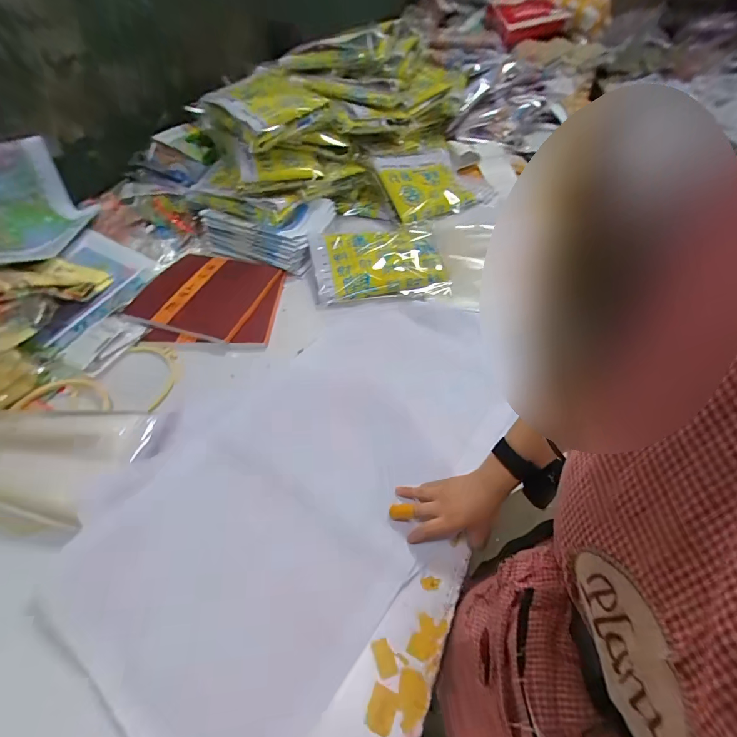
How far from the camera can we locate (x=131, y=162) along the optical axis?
1.041 meters

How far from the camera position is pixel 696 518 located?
0.188m

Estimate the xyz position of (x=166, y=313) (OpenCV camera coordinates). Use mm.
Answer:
(-454, -124, 855)

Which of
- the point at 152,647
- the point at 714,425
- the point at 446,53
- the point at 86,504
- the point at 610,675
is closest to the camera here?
the point at 714,425

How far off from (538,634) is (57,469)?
0.692 m

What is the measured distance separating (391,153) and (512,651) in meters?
1.193

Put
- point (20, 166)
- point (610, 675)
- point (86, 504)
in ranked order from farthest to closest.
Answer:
point (20, 166) → point (86, 504) → point (610, 675)

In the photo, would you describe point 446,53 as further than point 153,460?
Yes

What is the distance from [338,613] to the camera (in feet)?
1.947

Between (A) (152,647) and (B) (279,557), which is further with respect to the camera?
(B) (279,557)

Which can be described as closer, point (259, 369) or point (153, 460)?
point (153, 460)

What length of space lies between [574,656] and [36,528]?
0.715 m

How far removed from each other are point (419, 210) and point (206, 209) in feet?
1.918

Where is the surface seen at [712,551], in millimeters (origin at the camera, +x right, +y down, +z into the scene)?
(161, 86, 179)

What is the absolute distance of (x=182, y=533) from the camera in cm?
59.0

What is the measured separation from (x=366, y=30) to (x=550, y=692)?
138.9 cm

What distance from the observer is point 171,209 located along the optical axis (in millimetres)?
983

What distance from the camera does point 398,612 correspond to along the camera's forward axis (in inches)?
21.14

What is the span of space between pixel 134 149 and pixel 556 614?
1.305 m

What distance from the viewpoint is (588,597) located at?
0.778 feet

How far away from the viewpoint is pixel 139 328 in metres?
0.824

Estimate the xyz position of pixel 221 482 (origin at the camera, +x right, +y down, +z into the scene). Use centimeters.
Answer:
(-25.1, 19.4, 64.7)

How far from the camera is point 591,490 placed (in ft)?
0.800
